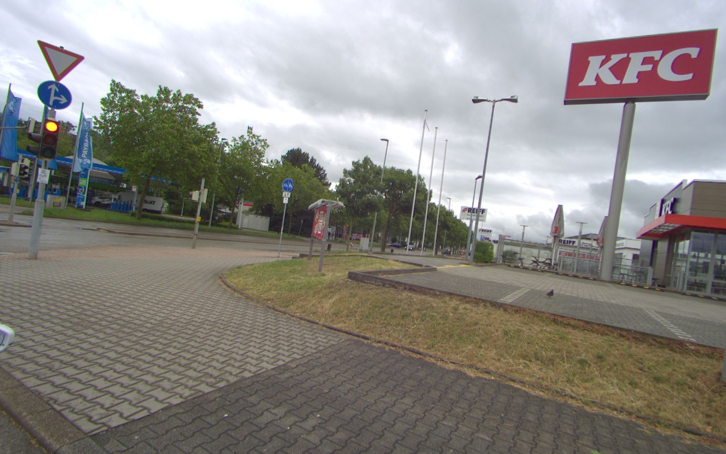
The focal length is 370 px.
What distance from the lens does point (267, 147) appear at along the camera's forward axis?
157 feet

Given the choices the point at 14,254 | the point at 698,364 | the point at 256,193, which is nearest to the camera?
the point at 698,364

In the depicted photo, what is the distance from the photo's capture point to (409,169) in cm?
3825

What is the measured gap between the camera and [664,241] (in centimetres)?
2256

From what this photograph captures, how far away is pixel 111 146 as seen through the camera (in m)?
32.5

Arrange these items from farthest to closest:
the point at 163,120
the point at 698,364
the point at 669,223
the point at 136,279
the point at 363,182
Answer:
the point at 163,120 → the point at 363,182 → the point at 669,223 → the point at 136,279 → the point at 698,364

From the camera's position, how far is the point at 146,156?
1235 inches

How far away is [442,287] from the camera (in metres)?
7.42

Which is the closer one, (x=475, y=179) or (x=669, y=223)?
(x=669, y=223)

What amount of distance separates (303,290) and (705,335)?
21.6 feet

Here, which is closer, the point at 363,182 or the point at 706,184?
the point at 706,184

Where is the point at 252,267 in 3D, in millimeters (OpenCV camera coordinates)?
(-3208, 843, 10703)

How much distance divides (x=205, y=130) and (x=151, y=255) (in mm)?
27996

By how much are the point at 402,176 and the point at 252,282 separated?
28.7 meters

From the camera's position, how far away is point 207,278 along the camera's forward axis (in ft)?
27.6

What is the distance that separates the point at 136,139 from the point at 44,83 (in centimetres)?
3276

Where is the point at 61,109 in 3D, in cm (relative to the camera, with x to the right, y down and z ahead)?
(-678, -275, 835)

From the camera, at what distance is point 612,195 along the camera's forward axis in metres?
19.0

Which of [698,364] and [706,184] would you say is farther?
[706,184]

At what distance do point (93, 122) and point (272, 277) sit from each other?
33448 millimetres

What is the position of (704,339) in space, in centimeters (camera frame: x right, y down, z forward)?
(498, 145, 547)

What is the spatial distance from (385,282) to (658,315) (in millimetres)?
5716

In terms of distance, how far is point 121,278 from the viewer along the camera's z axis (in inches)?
284
